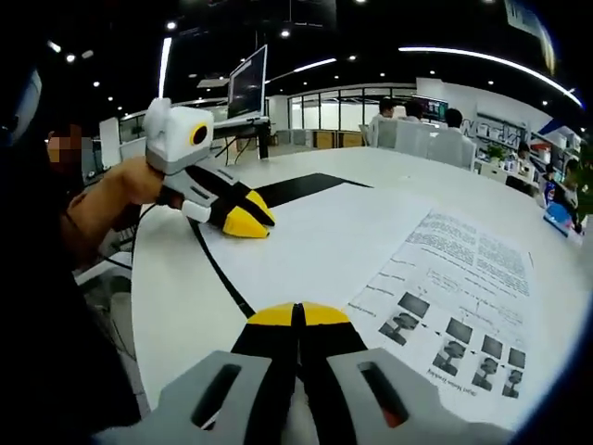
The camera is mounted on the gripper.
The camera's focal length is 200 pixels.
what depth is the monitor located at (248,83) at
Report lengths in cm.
approximately 52.1 centimetres

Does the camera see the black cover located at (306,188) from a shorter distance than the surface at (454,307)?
no

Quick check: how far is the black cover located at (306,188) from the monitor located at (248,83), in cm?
approximately 45.9 centimetres

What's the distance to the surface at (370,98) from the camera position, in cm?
approximately 460.7 centimetres

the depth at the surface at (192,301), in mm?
approximately 130 millimetres

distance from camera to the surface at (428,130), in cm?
approximately 92.4 centimetres

